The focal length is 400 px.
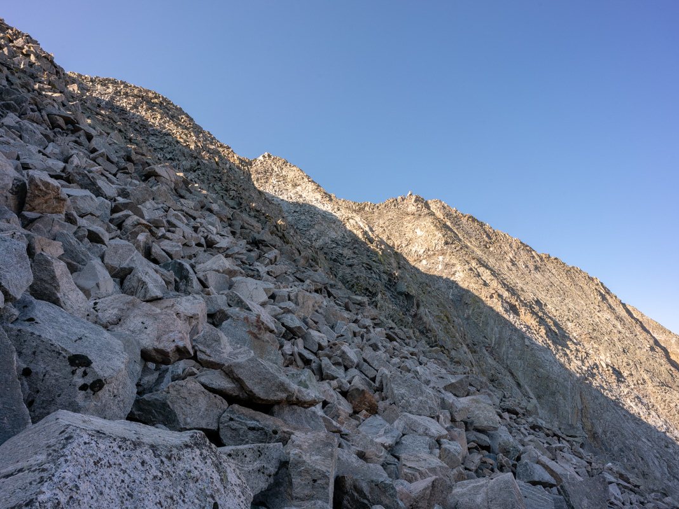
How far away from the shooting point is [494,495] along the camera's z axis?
3.90 metres

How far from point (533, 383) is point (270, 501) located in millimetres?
22413

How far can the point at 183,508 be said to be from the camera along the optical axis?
1908 millimetres

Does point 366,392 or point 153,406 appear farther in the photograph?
point 366,392

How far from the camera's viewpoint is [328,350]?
669 centimetres

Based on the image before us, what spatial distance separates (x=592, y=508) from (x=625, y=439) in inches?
745

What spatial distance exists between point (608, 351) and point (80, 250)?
33.3m

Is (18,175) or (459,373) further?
(459,373)

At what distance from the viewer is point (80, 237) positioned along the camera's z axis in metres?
4.83

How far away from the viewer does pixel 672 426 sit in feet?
78.5

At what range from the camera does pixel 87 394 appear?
8.62ft

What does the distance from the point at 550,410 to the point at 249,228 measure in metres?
19.0

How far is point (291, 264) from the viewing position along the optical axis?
1118 centimetres

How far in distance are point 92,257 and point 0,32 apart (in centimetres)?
1281

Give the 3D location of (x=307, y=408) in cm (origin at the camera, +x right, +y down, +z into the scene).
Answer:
(-33, 160, 412)

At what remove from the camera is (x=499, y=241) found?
3668 cm

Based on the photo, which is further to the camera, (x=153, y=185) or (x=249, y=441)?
(x=153, y=185)

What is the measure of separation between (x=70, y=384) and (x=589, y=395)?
26.1m

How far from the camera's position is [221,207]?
11359 millimetres

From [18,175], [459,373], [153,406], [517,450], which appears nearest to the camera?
[153,406]

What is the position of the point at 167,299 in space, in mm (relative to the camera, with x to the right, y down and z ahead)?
(-1935, 506, 4530)

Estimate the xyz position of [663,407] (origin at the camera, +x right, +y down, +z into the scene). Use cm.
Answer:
(2117, 1000, 2531)

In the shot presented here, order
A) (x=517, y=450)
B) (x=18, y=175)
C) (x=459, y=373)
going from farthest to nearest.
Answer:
(x=459, y=373) > (x=517, y=450) > (x=18, y=175)
